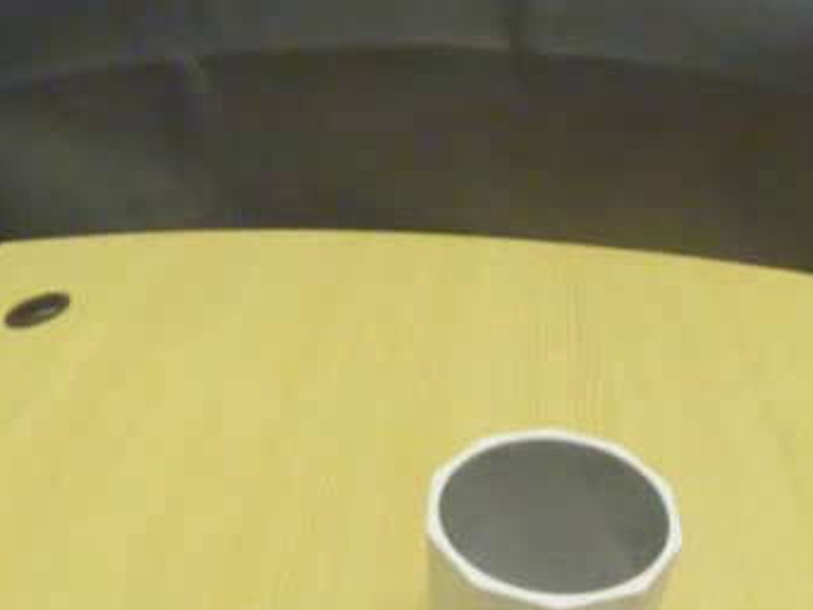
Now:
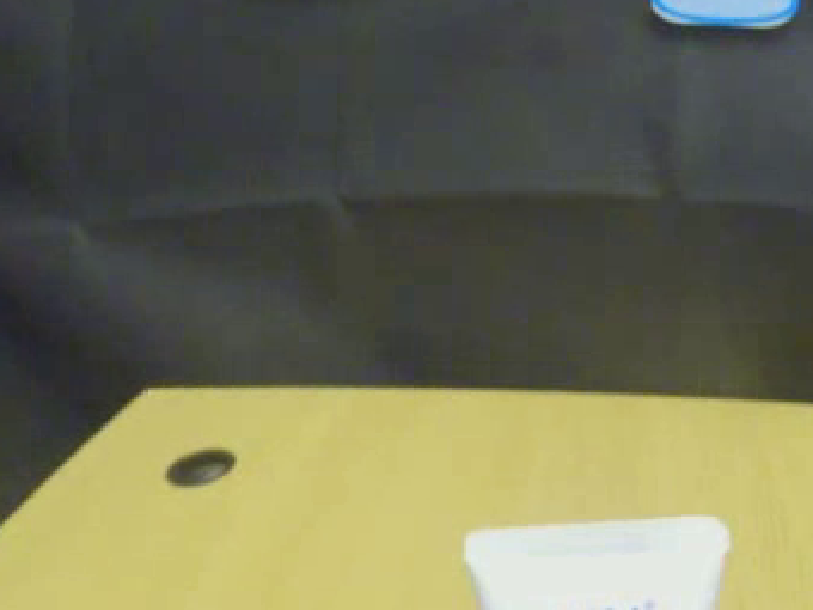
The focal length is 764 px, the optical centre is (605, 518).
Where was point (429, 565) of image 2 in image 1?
[239, 395]
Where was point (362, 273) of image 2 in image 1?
[211, 126]
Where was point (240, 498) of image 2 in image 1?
[69, 337]
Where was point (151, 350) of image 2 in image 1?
[7, 212]
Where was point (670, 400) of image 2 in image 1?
[505, 250]
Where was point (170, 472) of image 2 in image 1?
[9, 316]
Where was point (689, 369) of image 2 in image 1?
[526, 220]
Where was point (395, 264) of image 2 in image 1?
[243, 116]
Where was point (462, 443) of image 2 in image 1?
[289, 285]
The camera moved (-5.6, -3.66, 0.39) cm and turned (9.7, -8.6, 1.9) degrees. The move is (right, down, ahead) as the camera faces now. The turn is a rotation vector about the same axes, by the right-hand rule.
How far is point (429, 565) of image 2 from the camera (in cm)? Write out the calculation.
Same point in image 1: (239, 395)
Lens distortion: too large to triangulate
Depth: about 46.2 cm
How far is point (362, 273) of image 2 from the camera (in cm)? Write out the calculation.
Same point in image 1: (211, 126)
Lens distortion: too large to triangulate
Depth: about 63.6 cm
